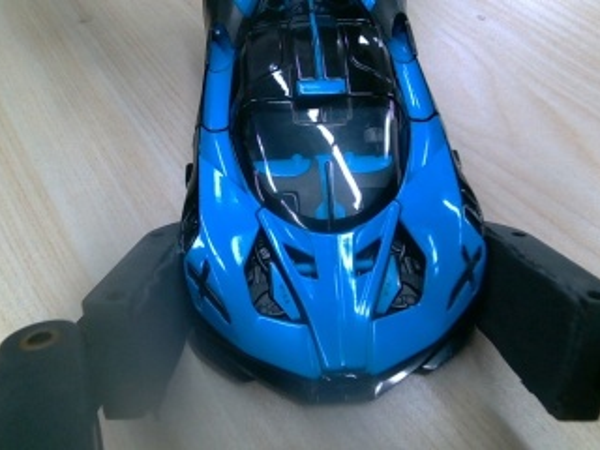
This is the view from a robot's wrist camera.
I want to know how far the surface at (x=469, y=51) is from the camera. (Unit: centimetres)
15.5 centimeters

Report the depth difference of the surface at (x=546, y=75) with respect to the car @ (x=334, y=214). (Unit: centimetres)
6.8 centimeters

How distant is the car @ (x=334, y=214) from the surface at (x=240, y=115)? (Unit: centimetres)
3.0 centimeters

Need depth of the surface at (x=464, y=205) from the camera. (Unit: centimetres)
8.2 centimeters

How far are the surface at (x=285, y=355) and the surface at (x=546, y=75) from each other? (Unit: centimetres)
14.2 centimeters

